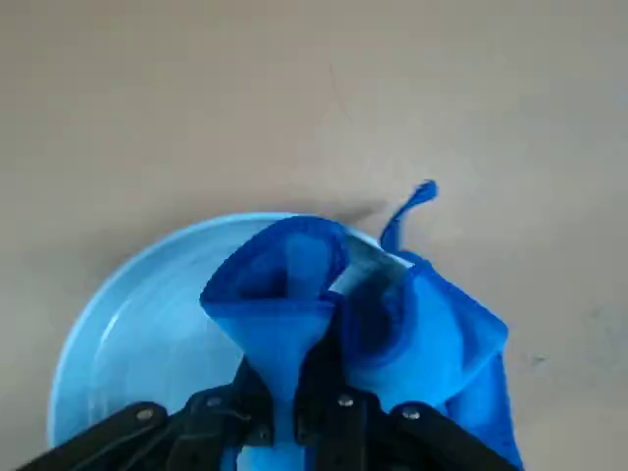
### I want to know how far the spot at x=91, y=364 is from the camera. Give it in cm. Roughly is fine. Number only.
18

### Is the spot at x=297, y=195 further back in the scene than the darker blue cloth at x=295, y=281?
Yep.

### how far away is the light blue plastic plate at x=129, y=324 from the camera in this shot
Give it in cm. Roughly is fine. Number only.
18

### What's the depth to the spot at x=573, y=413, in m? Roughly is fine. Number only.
0.20

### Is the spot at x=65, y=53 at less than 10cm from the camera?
Nope.

